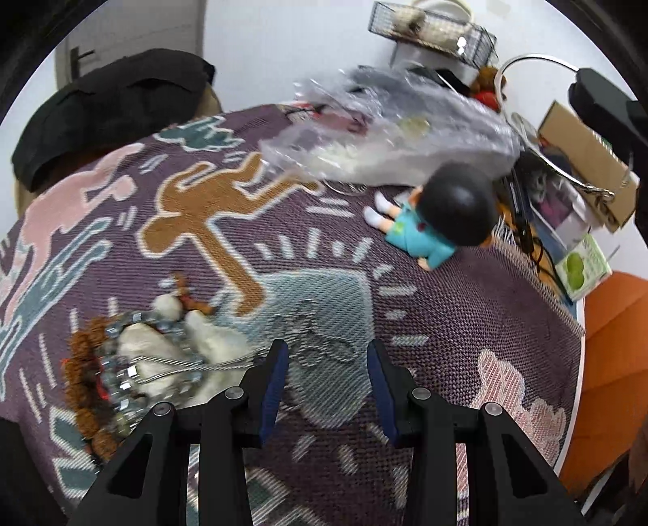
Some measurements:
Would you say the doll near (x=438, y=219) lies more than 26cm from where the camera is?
no
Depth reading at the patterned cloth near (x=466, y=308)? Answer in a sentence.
The patterned cloth near (x=466, y=308) sits 17.6cm from the camera.
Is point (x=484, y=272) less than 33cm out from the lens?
yes
